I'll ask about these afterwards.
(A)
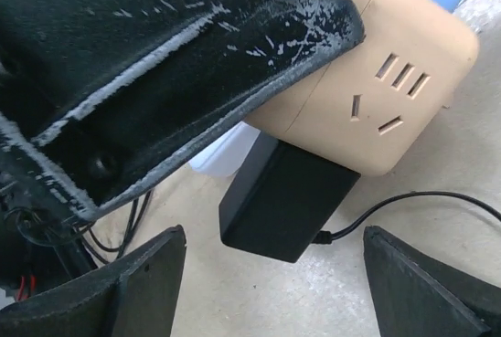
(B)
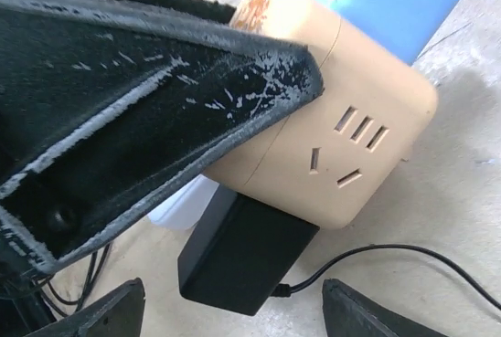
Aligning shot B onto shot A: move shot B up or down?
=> Up.
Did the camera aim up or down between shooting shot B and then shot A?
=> Down.
